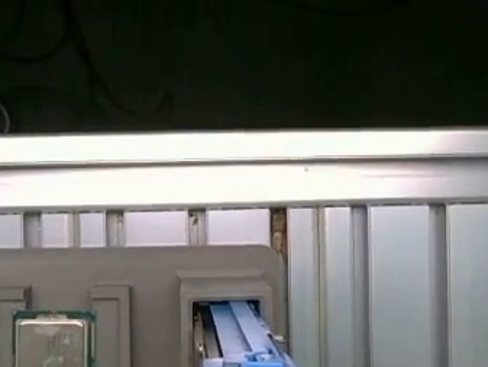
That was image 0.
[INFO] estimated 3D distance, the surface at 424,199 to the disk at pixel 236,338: 150 mm
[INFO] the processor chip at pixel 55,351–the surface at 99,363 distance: 20 mm
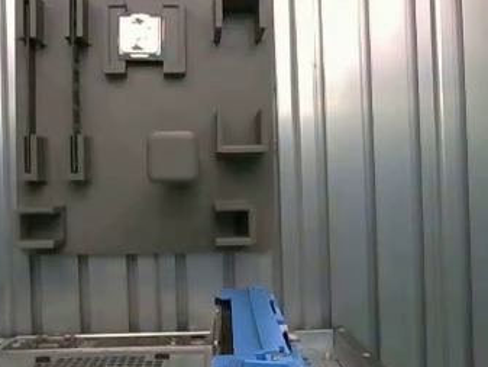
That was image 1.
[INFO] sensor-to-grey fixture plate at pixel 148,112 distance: 457 mm
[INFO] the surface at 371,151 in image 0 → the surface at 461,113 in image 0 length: 941 mm
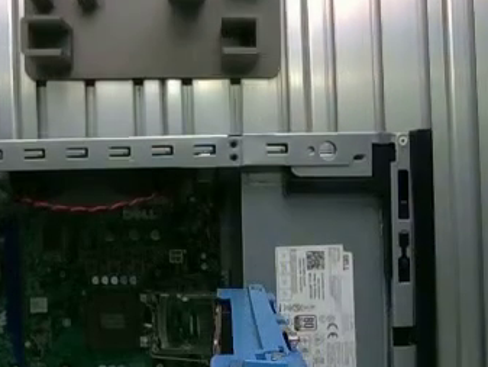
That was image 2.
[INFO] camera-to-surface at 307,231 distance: 315 mm
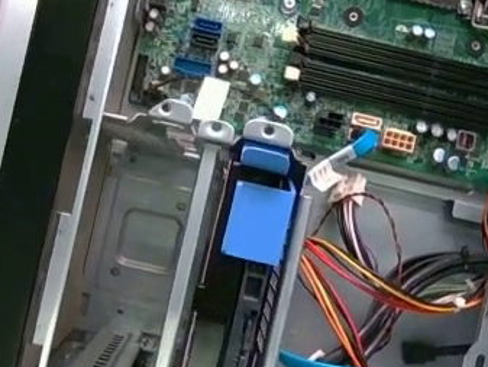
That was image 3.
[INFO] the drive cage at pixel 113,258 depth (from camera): 353 mm
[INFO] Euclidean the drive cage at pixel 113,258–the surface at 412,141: 194 mm
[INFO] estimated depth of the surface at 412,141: 339 mm
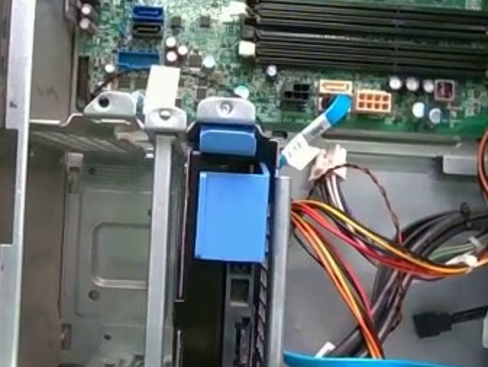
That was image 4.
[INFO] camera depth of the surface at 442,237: 290 mm
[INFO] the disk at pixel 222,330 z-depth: 177 mm
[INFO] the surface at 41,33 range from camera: 252 mm
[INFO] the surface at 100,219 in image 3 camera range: 353 mm
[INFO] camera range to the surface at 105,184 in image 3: 353 mm
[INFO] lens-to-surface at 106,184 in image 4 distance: 324 mm
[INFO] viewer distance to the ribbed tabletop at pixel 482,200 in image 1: 483 mm
